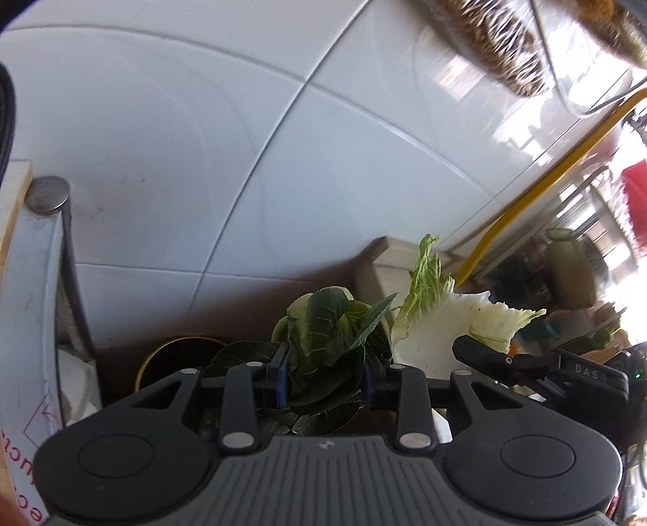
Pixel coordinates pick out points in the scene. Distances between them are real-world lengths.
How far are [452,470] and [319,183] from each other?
256 mm

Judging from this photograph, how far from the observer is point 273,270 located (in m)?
0.368

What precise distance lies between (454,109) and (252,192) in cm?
19.9

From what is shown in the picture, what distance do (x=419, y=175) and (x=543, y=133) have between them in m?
0.188

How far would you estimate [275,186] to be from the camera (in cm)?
25.7

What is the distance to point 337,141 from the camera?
23.3 centimetres

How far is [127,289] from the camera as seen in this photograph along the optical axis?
0.980 feet

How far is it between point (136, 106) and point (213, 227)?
144 millimetres

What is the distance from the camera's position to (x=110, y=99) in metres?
0.131

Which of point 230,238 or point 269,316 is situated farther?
point 269,316

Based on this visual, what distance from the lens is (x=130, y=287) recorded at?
30.0cm

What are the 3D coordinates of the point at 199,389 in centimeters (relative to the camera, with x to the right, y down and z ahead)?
(-3.8, 3.5, 8.4)

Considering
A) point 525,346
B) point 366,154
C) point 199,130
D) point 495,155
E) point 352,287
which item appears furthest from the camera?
point 525,346

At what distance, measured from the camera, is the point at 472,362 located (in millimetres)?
182

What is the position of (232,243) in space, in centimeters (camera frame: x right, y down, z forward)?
(-9.5, -3.5, 30.2)

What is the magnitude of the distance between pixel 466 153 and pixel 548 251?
0.398 m

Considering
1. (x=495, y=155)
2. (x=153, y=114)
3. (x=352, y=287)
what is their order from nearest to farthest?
(x=153, y=114) < (x=495, y=155) < (x=352, y=287)

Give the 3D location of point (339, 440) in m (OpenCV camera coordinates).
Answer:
(0.003, 0.036, 0.060)

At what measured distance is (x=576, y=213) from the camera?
49.9cm

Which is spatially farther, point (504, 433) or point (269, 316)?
point (269, 316)

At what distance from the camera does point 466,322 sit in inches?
8.19

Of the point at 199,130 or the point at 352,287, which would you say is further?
the point at 352,287

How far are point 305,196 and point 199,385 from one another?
224mm
